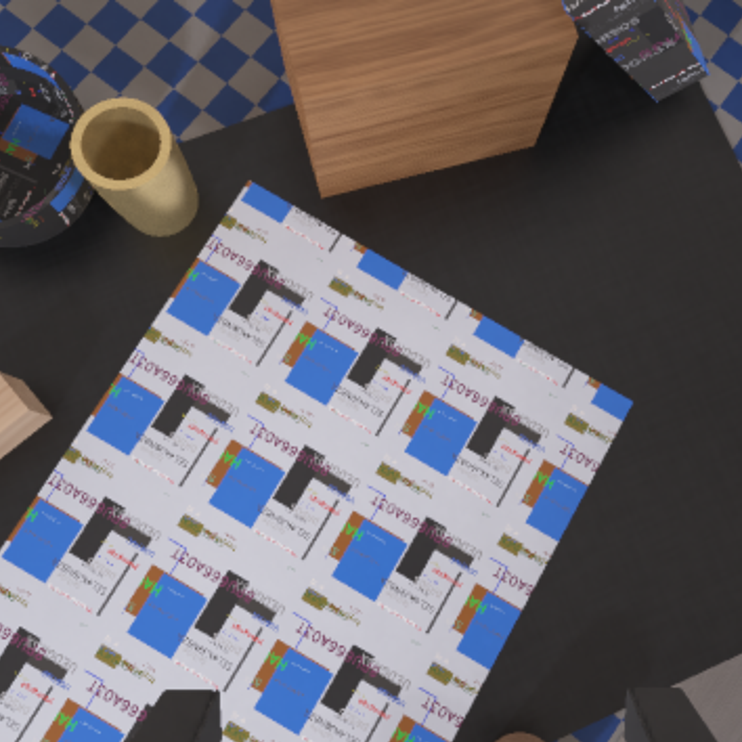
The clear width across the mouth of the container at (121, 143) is 3.1 centimeters.
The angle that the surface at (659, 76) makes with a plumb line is 0 degrees.
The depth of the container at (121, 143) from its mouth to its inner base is 5.4 centimeters.
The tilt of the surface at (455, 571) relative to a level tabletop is 0 degrees.
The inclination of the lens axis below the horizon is 80 degrees.
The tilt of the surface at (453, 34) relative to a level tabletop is 0 degrees.
